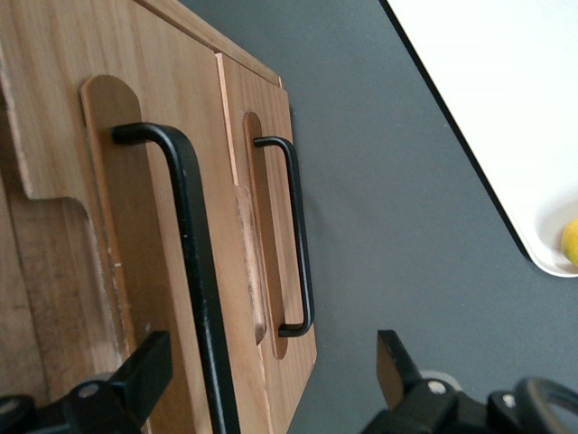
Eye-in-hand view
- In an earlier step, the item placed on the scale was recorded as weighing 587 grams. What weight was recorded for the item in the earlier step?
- 587 grams
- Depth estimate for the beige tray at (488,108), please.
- around 33.8 centimeters
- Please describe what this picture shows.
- The picture shows light wooden cabinet fronts fitted with dark fixtures, beside a grey surface holding part of a white tray with a yellow item, with black gripper parts along the bottom edge.
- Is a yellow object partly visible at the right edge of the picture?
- Yes, a yellow object is partly visible at the right edge.
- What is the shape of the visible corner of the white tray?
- Rounded
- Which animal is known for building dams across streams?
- The beaver is known for building dams across streams.
